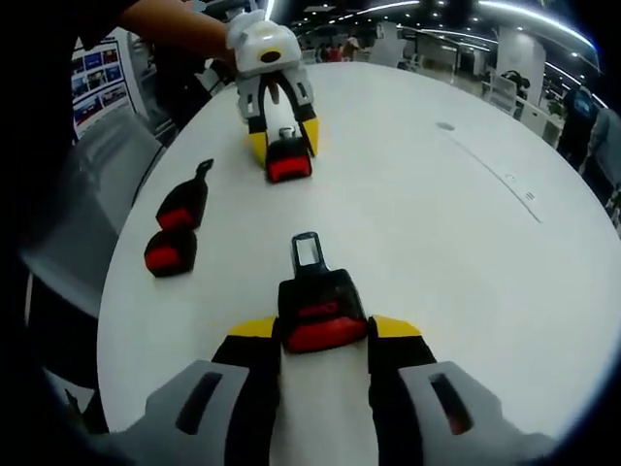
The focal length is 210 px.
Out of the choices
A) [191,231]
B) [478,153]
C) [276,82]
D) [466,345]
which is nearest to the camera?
[466,345]

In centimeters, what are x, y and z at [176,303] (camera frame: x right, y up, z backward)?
(-12.1, -6.3, -13.8)

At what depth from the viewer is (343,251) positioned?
161 mm

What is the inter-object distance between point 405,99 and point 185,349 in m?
0.64

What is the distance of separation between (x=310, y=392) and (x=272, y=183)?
207 mm

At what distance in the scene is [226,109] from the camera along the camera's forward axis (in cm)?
54.5

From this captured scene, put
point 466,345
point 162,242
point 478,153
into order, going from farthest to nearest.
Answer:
1. point 478,153
2. point 162,242
3. point 466,345

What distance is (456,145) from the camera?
0.27 metres

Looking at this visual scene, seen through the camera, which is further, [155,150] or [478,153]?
[155,150]

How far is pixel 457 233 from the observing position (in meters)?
0.16

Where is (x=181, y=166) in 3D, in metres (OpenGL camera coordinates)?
(-0.247, 0.116, -0.307)

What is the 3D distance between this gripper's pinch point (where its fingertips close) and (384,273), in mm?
58

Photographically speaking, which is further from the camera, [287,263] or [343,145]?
[343,145]

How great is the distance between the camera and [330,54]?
3287 millimetres

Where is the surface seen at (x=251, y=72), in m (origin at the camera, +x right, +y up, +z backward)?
(-0.075, 0.184, -0.179)

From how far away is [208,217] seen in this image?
20.3cm

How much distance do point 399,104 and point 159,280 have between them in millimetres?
557

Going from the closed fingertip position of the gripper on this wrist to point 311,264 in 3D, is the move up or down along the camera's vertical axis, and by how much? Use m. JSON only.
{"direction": "up", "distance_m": 0.037}

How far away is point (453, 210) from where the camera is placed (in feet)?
0.58

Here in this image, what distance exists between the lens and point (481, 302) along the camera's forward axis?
11.4 cm

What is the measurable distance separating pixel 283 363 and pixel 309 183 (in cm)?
17.8

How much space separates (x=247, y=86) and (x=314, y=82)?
1.904ft

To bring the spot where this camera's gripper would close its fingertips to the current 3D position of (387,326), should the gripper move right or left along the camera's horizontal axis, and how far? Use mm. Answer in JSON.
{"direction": "right", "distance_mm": 31}

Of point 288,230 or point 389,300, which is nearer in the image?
point 389,300

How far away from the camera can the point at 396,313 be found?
123 millimetres

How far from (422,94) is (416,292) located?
2.076 ft

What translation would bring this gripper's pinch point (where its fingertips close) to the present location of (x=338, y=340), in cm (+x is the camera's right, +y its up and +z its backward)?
(0.8, 0.3, 2.7)
